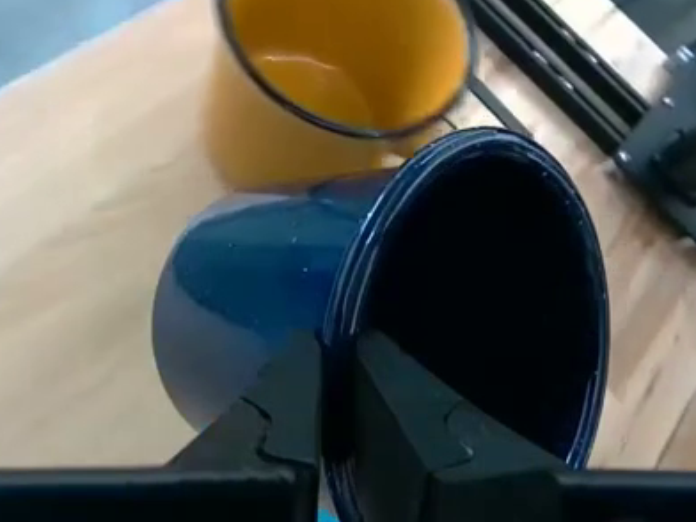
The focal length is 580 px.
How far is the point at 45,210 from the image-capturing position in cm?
25.7

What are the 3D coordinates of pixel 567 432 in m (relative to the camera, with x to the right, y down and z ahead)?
(0.054, 0.043, 0.149)

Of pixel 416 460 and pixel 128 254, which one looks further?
pixel 128 254

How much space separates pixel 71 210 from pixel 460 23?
0.647 ft

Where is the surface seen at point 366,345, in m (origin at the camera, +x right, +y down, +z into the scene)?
(0.003, 0.014, 0.096)

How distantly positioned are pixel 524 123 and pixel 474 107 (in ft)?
0.181

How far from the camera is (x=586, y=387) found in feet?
0.493

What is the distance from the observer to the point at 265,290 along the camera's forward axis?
4.67 inches

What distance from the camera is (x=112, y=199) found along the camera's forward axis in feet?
0.888

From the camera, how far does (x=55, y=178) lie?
0.864 ft

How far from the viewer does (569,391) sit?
15.2 centimetres

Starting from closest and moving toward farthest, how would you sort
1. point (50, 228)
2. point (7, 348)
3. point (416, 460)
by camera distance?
1. point (416, 460)
2. point (7, 348)
3. point (50, 228)

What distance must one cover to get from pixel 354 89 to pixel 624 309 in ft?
1.229

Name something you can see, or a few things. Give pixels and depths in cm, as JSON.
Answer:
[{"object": "mug", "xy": [485, 313], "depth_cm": 15.9}]

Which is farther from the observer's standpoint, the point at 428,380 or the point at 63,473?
the point at 428,380

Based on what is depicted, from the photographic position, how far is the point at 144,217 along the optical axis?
10.79 inches

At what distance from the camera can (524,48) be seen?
0.597m

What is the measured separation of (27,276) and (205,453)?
0.744 feet
